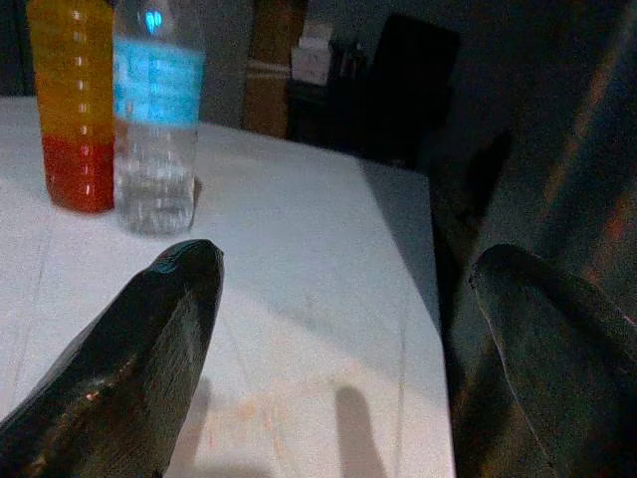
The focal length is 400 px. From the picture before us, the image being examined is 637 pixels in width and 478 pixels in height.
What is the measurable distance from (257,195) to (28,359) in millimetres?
282

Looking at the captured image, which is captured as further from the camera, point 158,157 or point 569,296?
point 158,157

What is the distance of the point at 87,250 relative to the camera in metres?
0.27

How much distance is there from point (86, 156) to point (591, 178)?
319 mm

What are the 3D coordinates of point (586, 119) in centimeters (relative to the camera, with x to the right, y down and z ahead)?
(11.4, -4.9, 17.0)

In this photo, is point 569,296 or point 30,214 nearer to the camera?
point 569,296

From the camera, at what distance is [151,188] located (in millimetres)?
290

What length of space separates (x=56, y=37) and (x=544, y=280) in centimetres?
32.0

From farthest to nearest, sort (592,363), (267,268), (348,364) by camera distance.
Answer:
(267,268), (348,364), (592,363)

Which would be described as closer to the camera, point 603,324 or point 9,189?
point 603,324

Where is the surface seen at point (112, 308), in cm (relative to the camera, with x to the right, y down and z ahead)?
(-3.4, 1.2, 6.6)

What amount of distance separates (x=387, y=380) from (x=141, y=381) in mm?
166

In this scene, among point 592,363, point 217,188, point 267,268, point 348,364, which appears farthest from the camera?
point 217,188

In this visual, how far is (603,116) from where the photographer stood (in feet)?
0.53

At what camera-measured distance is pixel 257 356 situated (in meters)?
0.20

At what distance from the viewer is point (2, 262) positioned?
0.798 ft

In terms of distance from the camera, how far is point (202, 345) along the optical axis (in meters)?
0.09

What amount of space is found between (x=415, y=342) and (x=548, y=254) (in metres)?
0.09

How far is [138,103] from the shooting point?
0.26 metres

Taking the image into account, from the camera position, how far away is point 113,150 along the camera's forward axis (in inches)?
12.29

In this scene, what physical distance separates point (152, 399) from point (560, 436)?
6.9cm

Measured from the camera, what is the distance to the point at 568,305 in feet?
0.23

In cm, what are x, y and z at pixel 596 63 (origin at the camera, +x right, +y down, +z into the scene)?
(12.1, -7.5, 17.5)
